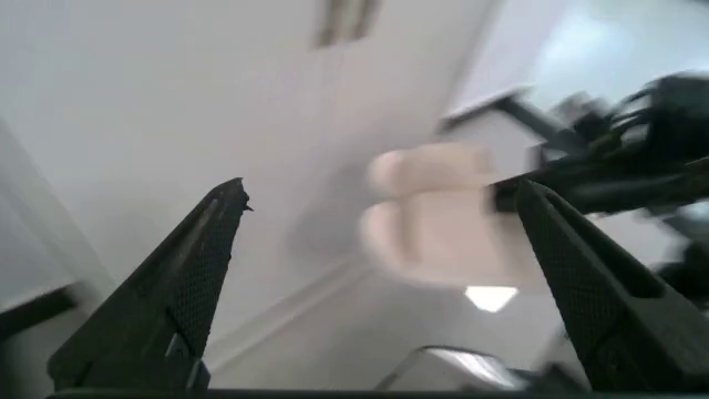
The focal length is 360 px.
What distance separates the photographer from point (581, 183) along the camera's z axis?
0.34 metres
